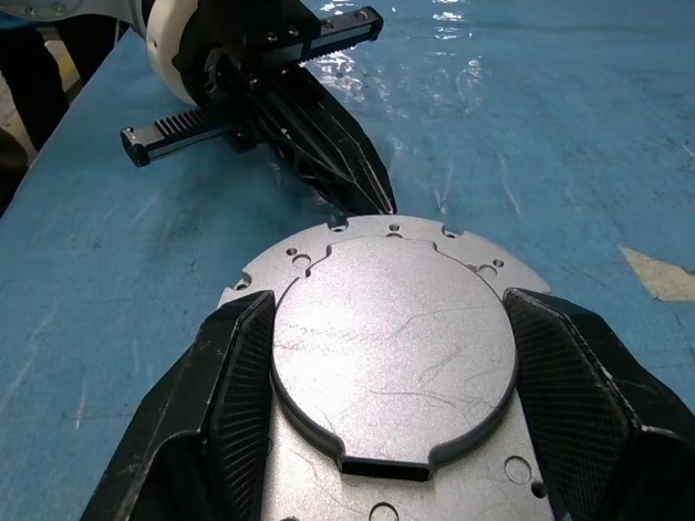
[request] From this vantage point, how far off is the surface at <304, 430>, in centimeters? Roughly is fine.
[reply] The surface at <304, 430> lies at roughly 8 cm from the camera.
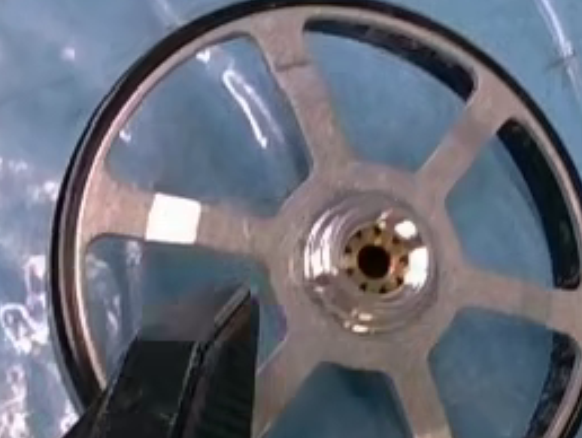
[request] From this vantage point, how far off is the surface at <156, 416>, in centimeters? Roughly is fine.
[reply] The surface at <156, 416> lies at roughly 7 cm from the camera.
